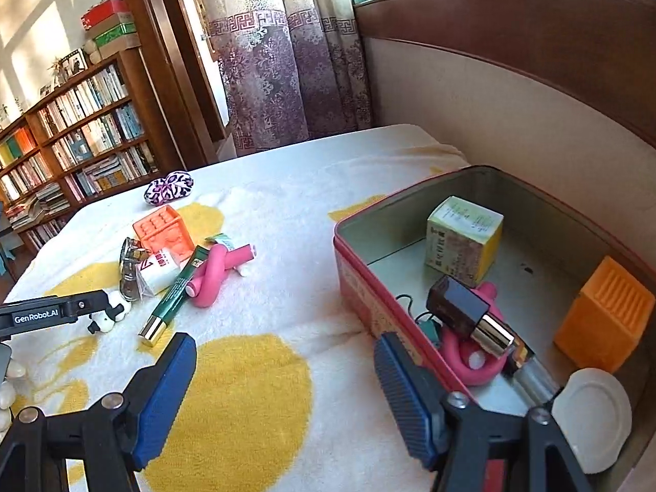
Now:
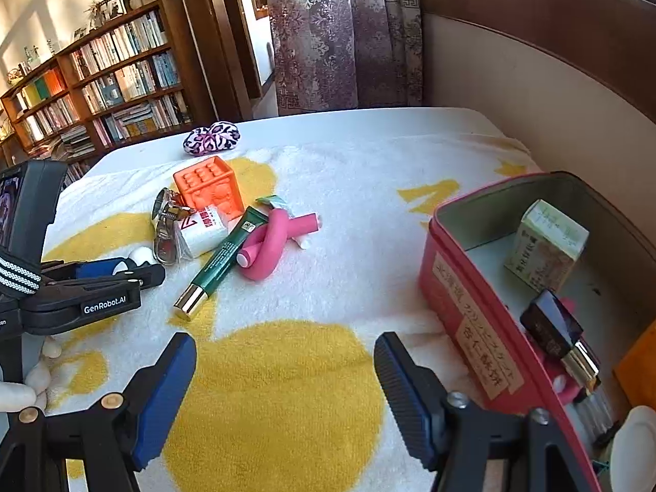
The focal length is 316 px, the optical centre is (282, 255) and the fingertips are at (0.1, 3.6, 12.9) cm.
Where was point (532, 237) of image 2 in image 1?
[440, 231]
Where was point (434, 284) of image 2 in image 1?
[348, 289]
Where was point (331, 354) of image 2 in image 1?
[263, 358]
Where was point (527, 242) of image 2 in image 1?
[437, 238]
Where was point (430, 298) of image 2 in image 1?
[350, 303]
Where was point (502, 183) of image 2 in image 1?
[410, 189]
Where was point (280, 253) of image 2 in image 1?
[221, 281]
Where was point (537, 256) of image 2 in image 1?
[449, 248]
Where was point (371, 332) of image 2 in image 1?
[297, 337]
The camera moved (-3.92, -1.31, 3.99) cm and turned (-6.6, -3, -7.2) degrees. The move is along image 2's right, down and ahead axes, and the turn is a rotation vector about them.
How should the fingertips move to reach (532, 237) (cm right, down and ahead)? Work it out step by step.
Match in image 1: (440, 231)
Lens distortion: too large to triangulate
Depth by eye ≈ 16.5 cm
Right of the camera ≈ 17.1 cm
Down from the camera ≈ -1.3 cm
From the fingertips = (right, down, depth) - fingertips = (17.1, -1.3, 16.5) - (0.1, 3.6, 12.9) = (17.0, -4.9, 3.6) cm
If I closed now, would that point be between the fingertips? no
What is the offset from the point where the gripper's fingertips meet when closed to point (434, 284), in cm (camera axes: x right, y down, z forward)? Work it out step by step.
Match in image 1: (348, 289)
Lens distortion: too large to triangulate
Depth by eye ≈ 18.4 cm
Right of the camera ≈ 9.7 cm
Down from the camera ≈ 1.8 cm
From the fingertips = (right, down, depth) - fingertips = (9.7, 1.8, 18.4) - (0.1, 3.6, 12.9) = (9.6, -1.8, 5.5) cm
If I closed now, would that point be between the fingertips? no
